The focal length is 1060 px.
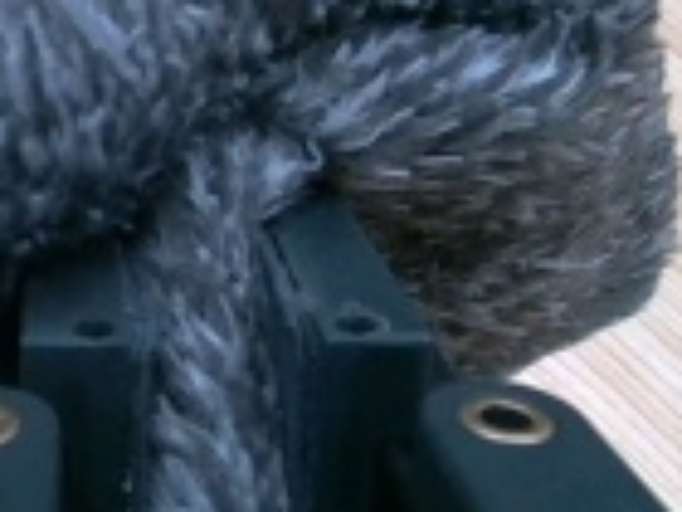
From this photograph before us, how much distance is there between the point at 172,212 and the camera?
82 millimetres

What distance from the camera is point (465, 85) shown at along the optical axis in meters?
0.089

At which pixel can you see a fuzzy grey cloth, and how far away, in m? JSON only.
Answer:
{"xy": [280, 31], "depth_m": 0.082}

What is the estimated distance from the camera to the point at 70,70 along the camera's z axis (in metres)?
0.072

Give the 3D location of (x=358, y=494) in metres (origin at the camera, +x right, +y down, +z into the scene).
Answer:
(0.001, 0.017, 0.080)

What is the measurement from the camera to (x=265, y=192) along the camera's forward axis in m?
0.085

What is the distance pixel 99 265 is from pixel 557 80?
0.134 feet

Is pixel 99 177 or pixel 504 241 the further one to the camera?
pixel 504 241

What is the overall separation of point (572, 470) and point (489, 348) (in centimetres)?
4.4

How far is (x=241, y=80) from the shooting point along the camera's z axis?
8.3cm

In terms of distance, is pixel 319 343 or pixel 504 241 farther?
pixel 504 241

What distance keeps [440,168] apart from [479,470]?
3.0cm

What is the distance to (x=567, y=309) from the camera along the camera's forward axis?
0.109 metres

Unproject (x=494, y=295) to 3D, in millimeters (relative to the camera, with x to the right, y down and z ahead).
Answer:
(13, 3, 105)

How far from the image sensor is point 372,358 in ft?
0.247

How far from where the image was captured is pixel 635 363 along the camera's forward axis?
0.284 meters

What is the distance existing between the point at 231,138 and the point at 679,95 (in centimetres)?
31.2
